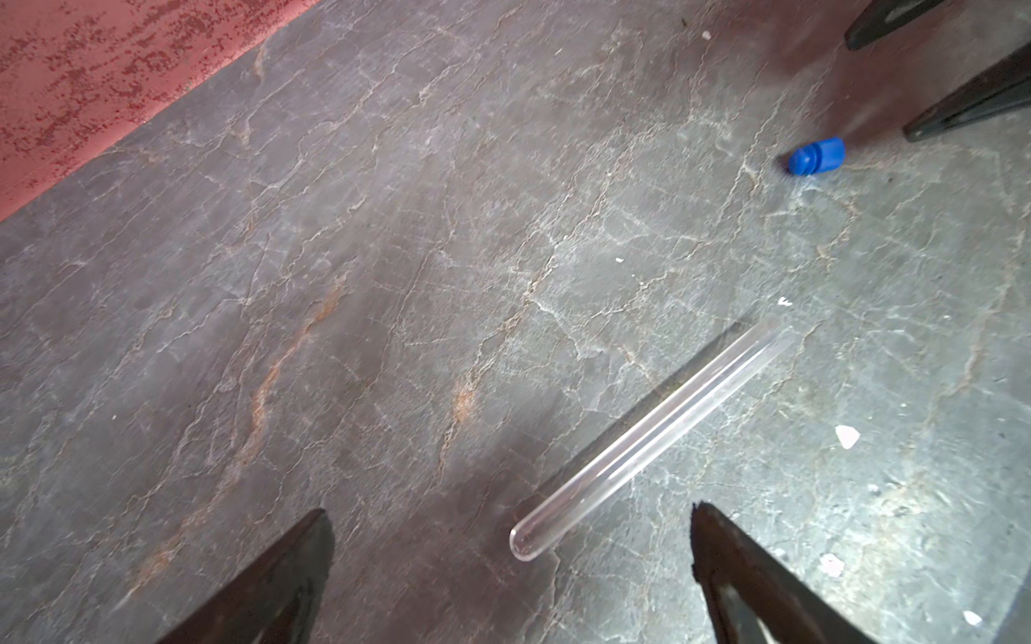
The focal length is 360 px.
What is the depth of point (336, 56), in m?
0.290
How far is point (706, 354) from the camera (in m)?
0.173
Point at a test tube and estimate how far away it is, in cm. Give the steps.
Pixel: (771, 336)
Endpoints: (512, 552), (784, 324)
Size in pixels = sqrt((784 - 512)^2 + (552 - 324)^2) = 355 px
Real size: about 16.0 cm
Depth = focal length * real size / size in pixels = 360 * 16.0 / 355 = 16.2 cm
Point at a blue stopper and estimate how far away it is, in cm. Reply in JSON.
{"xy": [818, 157], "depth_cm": 18.8}
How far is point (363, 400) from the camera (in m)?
0.189
